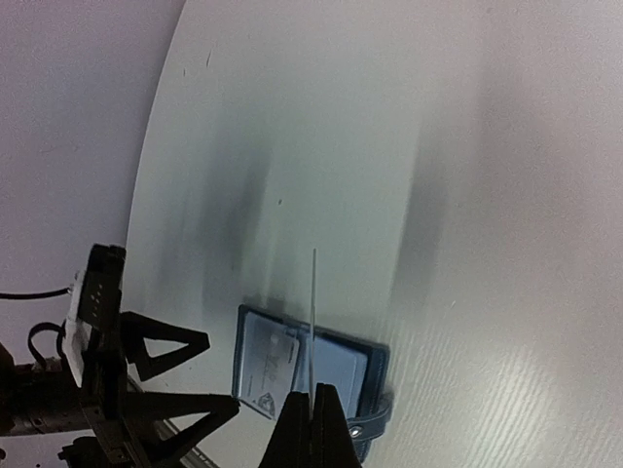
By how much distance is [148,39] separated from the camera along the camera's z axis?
1.620 ft

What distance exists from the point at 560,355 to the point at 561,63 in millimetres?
189

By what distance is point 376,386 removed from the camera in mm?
224

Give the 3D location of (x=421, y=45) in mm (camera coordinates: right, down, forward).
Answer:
(91, -148, 223)

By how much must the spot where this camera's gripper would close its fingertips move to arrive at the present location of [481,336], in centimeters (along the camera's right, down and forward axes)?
(11.5, 1.4, 9.5)

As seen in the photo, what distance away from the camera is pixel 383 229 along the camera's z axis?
0.238 metres

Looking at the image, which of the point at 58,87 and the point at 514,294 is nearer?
the point at 514,294

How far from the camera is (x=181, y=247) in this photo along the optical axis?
0.401 meters

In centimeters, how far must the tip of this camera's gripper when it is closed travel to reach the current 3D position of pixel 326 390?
1.2

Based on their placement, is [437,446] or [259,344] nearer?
[437,446]

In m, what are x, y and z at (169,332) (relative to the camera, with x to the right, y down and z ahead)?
(-0.119, 0.087, 0.272)

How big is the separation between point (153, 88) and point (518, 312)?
2.033ft

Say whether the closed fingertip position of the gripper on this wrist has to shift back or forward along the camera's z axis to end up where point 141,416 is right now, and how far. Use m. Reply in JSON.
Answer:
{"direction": "forward", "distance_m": 0.069}

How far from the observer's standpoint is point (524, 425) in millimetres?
161

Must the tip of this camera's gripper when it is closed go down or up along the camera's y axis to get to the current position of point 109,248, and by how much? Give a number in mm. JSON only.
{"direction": "up", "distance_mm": 43}

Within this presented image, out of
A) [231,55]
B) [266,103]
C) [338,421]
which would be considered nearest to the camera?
[338,421]

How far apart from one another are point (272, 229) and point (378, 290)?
0.381 ft

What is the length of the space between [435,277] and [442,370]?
2.56 inches

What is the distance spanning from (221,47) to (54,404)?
43.3 cm

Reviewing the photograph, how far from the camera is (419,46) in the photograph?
0.735 feet

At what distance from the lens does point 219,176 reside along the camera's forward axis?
0.361 meters

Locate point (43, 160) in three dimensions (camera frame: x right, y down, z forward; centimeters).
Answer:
(-40.3, -11.4, 39.9)

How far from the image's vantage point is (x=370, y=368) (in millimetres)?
226

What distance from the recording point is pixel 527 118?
176 mm

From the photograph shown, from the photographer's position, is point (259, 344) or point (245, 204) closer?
point (259, 344)

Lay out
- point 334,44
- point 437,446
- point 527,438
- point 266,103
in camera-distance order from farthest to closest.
point 266,103
point 334,44
point 437,446
point 527,438

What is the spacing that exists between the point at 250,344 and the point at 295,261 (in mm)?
95
